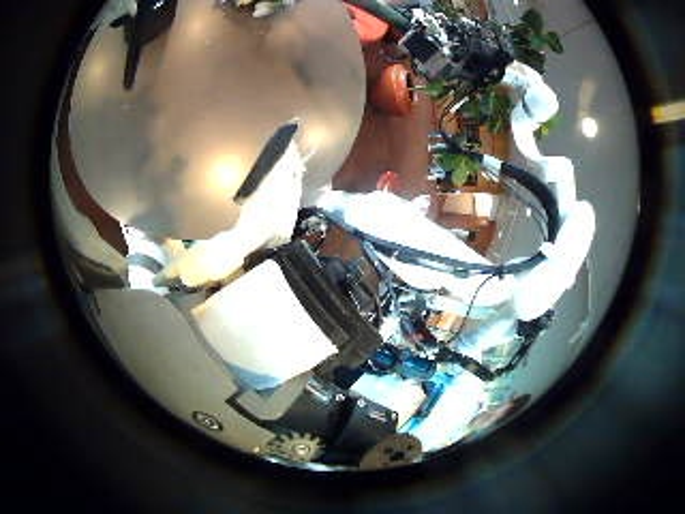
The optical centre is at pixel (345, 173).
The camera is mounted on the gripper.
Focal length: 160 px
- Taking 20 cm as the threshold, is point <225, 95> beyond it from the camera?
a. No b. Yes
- b
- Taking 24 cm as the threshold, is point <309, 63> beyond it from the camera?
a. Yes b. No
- a
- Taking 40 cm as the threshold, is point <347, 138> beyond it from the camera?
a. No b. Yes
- b
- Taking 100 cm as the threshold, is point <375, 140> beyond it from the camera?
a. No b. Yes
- b
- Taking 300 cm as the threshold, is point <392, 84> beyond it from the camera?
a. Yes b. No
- b
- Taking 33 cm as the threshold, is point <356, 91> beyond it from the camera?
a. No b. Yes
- b
